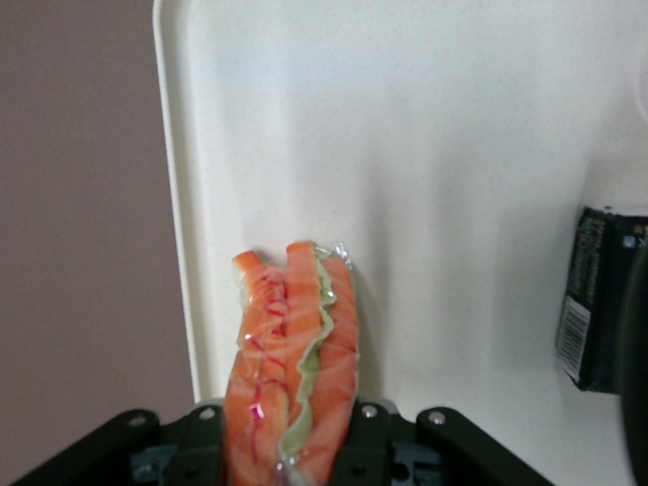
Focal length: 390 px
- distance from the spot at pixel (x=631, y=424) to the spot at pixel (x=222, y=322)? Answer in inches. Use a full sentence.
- Going straight from the spot at pixel (x=631, y=424) to the spot at pixel (x=222, y=322) covers 7.4 in.
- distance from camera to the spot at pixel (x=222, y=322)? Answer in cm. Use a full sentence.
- In this image, the depth of the spot at pixel (x=222, y=322) is roughly 20.0 cm.
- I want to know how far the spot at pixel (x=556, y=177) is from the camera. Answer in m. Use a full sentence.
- In this image, the depth of the spot at pixel (x=556, y=177) is roughly 0.162 m.
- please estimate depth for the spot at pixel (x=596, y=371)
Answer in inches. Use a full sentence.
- The spot at pixel (x=596, y=371) is at a depth of 5.9 in.
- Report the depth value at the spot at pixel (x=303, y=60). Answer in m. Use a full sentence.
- Looking through the camera, the spot at pixel (x=303, y=60) is about 0.169 m away.
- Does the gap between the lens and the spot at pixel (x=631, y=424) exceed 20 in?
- No.
